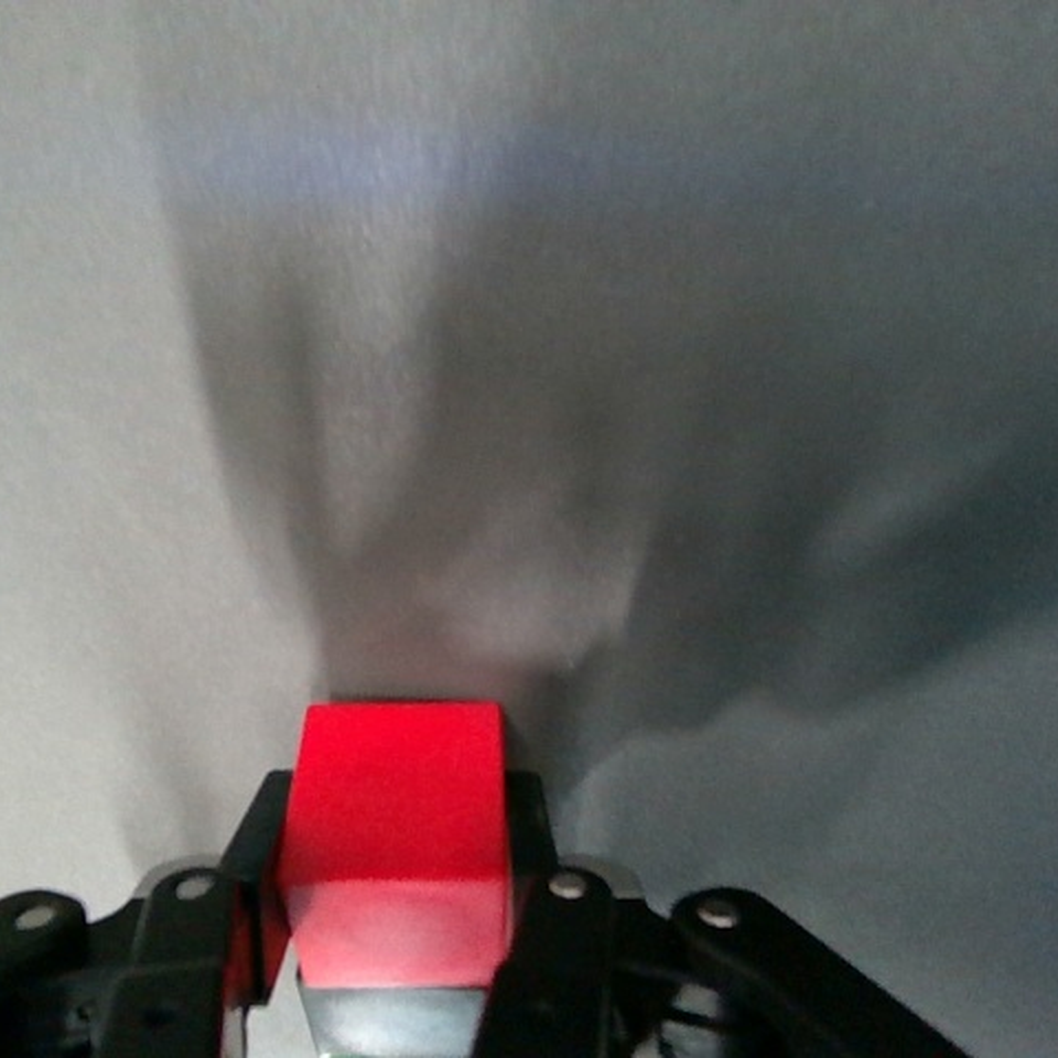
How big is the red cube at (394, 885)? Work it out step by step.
Physical size ≈ 4.6 cm
Edge pixels: (394, 704), (394, 986)
Size in pixels = 986 - 704 = 282 px
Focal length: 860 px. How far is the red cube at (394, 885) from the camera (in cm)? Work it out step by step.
Distance = focal length × physical size / size in pixels = 860 × 4.6 / 282 = 14.0 cm
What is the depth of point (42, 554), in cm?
15.3
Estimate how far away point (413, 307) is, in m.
0.115
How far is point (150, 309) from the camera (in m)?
0.122
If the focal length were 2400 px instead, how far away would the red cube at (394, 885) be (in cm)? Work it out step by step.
Distance = focal length × physical size / size in pixels = 2400 × 4.6 / 282 = 39.1 cm
